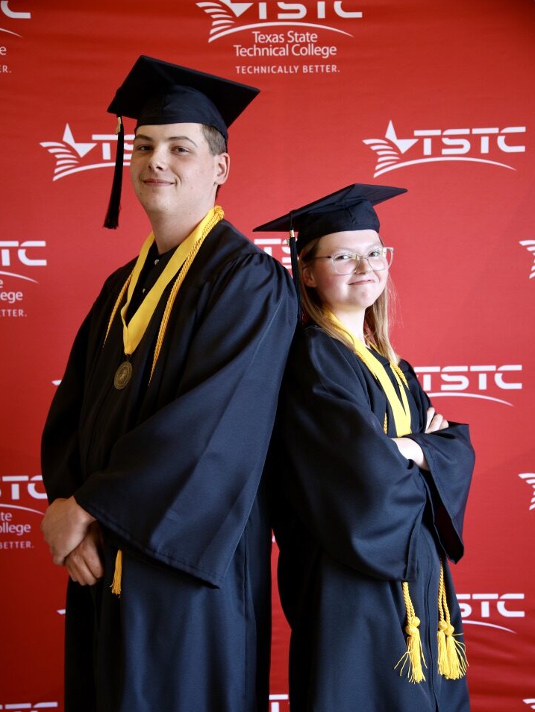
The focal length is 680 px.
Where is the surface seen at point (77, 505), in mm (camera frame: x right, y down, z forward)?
(-459, 360, 1643)

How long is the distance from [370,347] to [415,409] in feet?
0.79

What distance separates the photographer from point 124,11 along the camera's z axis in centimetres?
295

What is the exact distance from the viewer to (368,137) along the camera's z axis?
9.90 feet

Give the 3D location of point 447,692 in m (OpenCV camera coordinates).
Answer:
(0.53, 1.00, 2.02)

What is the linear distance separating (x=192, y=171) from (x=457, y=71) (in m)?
1.74

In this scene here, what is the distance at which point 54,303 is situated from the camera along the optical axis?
298 cm

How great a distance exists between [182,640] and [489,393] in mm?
1932

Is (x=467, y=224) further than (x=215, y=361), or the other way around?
(x=467, y=224)

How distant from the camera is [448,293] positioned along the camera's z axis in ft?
9.96

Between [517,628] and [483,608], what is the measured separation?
0.18 meters

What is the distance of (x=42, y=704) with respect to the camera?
121 inches

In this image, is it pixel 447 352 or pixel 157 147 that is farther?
pixel 447 352

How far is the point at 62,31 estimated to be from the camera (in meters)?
2.93

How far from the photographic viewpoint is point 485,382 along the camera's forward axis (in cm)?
305

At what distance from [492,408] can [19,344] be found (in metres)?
2.11

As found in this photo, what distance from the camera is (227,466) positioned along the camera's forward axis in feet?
5.27

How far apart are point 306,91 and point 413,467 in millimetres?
1899

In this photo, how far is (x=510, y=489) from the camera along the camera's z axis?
121 inches

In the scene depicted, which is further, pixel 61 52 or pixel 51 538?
pixel 61 52

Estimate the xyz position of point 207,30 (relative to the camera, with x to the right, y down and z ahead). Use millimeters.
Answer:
(-260, -1417, 2962)
